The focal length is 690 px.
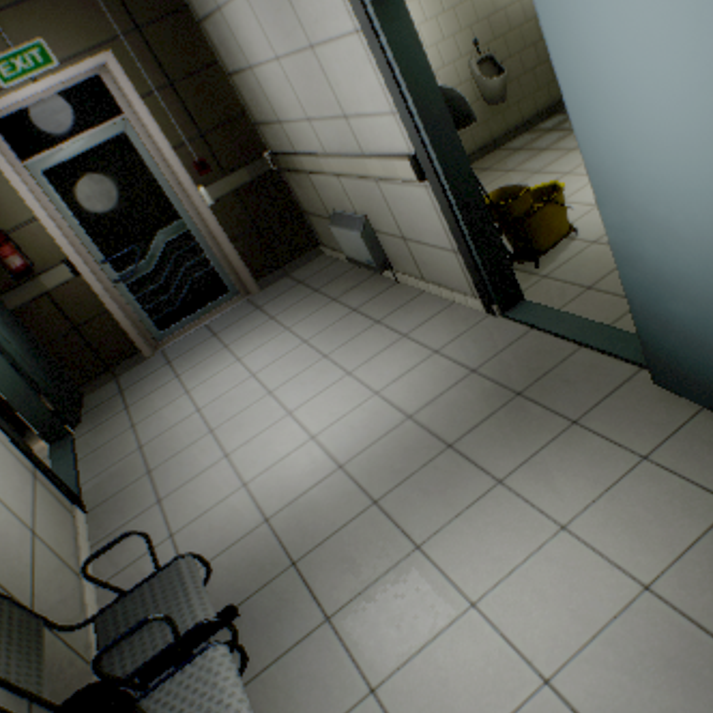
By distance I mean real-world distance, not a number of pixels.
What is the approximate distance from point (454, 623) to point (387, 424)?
167 centimetres

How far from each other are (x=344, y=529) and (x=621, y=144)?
2.26m

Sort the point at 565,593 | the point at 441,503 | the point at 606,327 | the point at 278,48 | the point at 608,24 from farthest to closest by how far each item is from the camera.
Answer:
the point at 278,48, the point at 606,327, the point at 441,503, the point at 565,593, the point at 608,24

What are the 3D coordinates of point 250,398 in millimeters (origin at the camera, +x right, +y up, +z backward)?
(-755, -333, -5504)

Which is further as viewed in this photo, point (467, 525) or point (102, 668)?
point (467, 525)

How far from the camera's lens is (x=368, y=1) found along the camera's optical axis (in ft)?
12.6

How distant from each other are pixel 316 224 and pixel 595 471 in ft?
16.9

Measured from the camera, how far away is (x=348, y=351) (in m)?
5.38

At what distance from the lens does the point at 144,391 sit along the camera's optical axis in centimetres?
673

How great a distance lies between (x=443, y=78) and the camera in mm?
7927

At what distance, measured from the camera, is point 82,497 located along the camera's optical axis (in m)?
5.42

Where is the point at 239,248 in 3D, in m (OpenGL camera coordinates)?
(-1.14, 1.12, -7.60)

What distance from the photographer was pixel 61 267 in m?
7.04

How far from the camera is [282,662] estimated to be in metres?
3.00

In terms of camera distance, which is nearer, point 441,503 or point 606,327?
point 441,503

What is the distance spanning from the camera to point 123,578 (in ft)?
13.8

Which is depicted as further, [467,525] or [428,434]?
[428,434]

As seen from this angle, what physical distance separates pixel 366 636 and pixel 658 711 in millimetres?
1261

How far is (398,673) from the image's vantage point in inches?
104

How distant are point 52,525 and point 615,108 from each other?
388 cm

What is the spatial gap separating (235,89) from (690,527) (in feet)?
20.4

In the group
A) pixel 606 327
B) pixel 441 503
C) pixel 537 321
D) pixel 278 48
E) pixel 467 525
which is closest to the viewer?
pixel 467 525

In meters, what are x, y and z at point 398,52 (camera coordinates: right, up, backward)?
(0.27, 1.70, -3.95)
